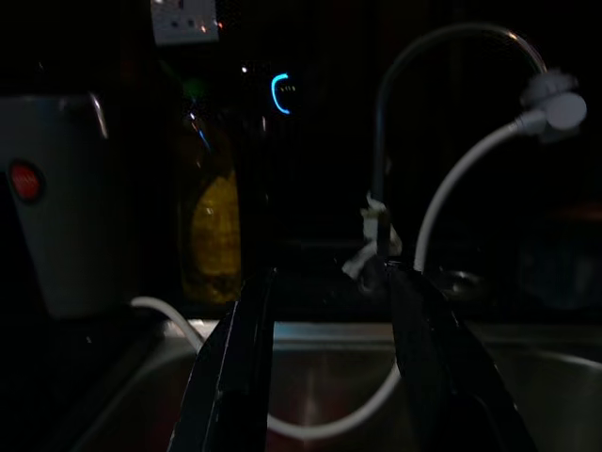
Between the spot at pixel (36, 115) and the spot at pixel (285, 417), the object deeper in the scene is the spot at pixel (285, 417).
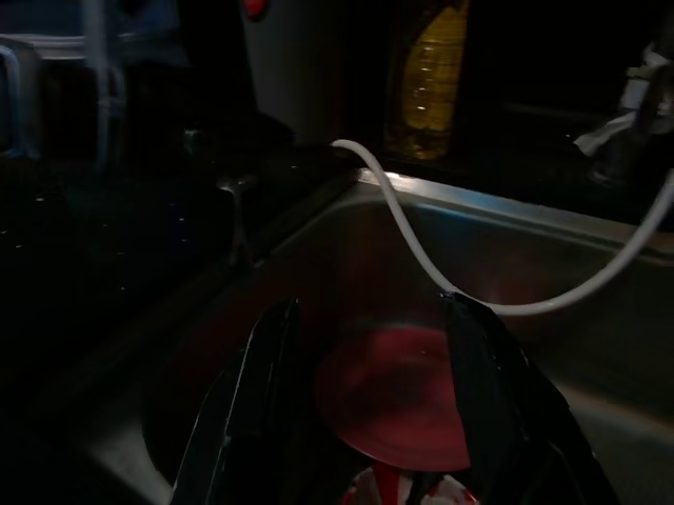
Between the spot at pixel (318, 44) and the spot at pixel (116, 339), the object deeper in the scene is the spot at pixel (318, 44).
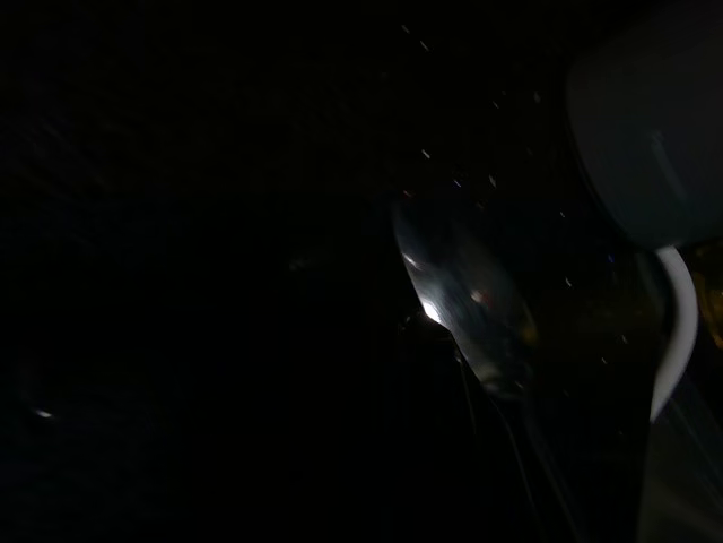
Between the spot at pixel (688, 215) and the spot at pixel (5, 137), the object deeper in the scene is the spot at pixel (688, 215).
